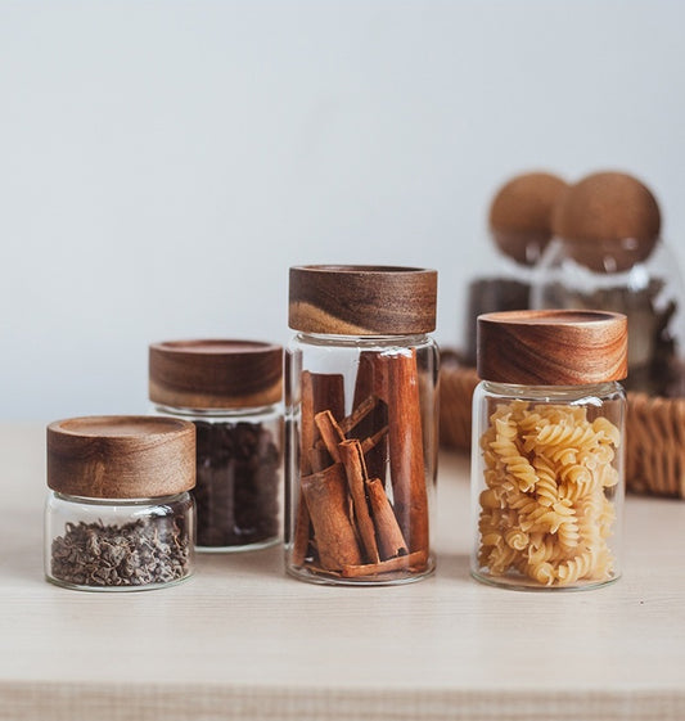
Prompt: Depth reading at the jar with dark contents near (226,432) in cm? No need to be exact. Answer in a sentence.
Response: The camera sees the jar with dark contents near (226,432) at a depth of 89 cm.

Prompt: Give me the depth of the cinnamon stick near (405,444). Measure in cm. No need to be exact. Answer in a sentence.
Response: The distance from the camera to the cinnamon stick near (405,444) comes out to 83 cm.

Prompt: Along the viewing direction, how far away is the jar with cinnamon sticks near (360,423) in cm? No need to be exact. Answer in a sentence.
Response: The camera is separated from the jar with cinnamon sticks near (360,423) by 83 cm.

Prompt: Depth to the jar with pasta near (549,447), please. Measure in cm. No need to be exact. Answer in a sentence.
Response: Measured from the camera, the jar with pasta near (549,447) is 81 cm away.

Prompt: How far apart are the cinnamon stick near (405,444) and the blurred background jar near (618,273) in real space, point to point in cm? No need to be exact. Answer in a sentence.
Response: The real-world distance between the cinnamon stick near (405,444) and the blurred background jar near (618,273) is approximately 26 cm.

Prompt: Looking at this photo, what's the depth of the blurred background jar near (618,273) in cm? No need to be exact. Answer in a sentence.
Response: From the viewpoint of this photo, the blurred background jar near (618,273) is 104 cm away.

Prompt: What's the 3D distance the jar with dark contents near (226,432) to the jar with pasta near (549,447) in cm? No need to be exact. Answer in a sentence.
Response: Measured in 3D, the distance from the jar with dark contents near (226,432) to the jar with pasta near (549,447) is 17 cm.

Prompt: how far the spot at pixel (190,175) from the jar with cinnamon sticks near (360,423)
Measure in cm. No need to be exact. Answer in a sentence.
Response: As the crow flies, the spot at pixel (190,175) to the jar with cinnamon sticks near (360,423) is 50 cm.

